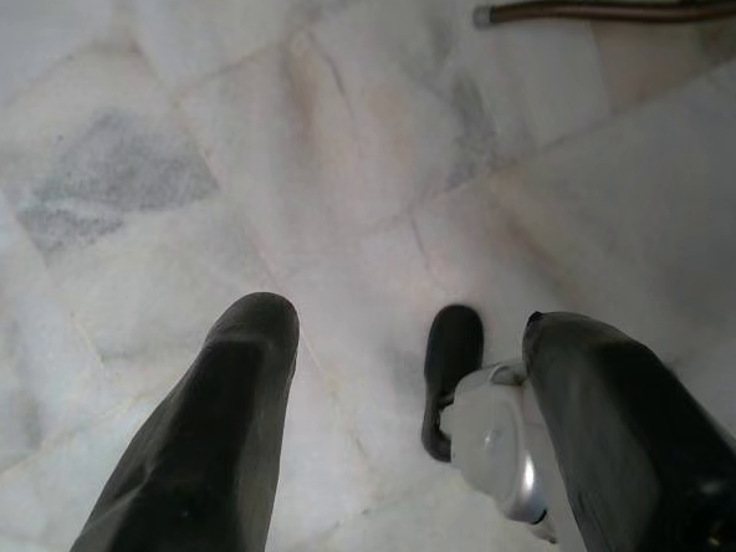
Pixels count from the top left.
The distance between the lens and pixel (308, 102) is 65 cm.
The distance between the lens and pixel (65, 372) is 66 cm.
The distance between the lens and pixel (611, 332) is 8 cm.
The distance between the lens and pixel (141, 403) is 66 cm.
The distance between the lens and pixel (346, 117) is 65 cm.
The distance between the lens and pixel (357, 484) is 65 cm.
